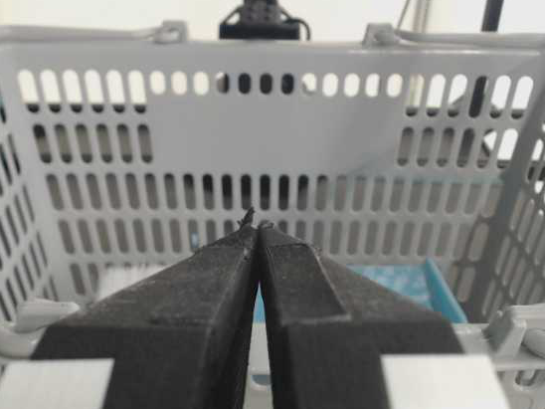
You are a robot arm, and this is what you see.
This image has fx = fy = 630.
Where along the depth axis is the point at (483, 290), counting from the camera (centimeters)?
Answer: 55.2 cm
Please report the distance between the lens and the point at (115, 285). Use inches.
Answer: 18.6 in
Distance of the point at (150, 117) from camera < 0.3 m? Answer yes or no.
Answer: No
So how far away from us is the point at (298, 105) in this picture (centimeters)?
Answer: 47.6 cm
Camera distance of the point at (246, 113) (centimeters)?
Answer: 47.8 cm
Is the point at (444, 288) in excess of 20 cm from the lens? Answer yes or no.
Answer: Yes
